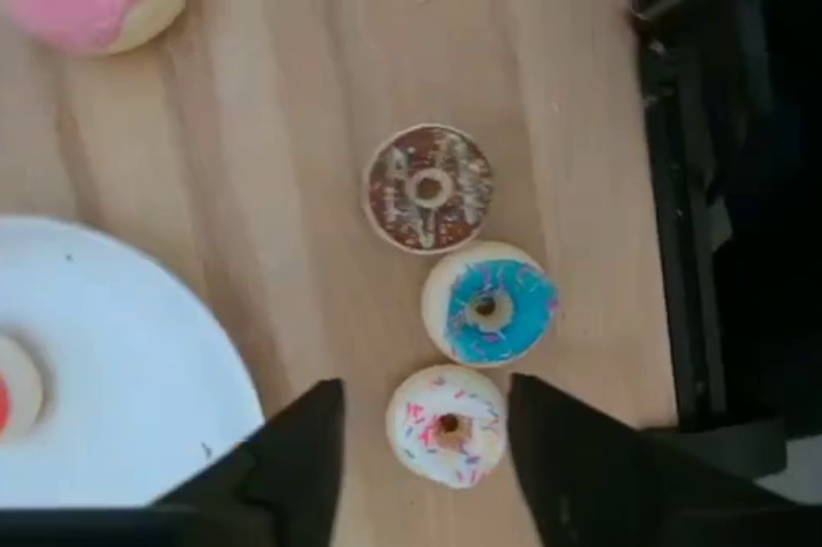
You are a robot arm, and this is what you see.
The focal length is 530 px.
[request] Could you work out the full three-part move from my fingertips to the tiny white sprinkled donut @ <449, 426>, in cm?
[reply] I'd say 2.1 centimeters to the right, 7.0 centimeters down and 9.1 centimeters forward.
